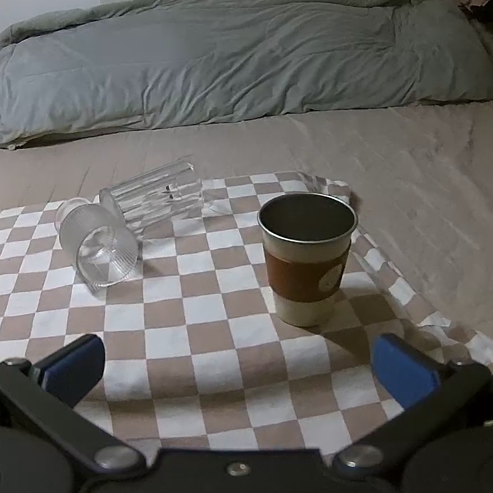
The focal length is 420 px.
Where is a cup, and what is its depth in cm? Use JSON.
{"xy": [306, 230], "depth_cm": 34.3}
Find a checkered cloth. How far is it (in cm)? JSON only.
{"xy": [204, 367], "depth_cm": 34.2}
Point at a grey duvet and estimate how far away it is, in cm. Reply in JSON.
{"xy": [163, 60], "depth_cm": 110.1}
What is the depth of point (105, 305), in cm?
40.4
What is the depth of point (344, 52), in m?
1.190
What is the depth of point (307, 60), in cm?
117.1
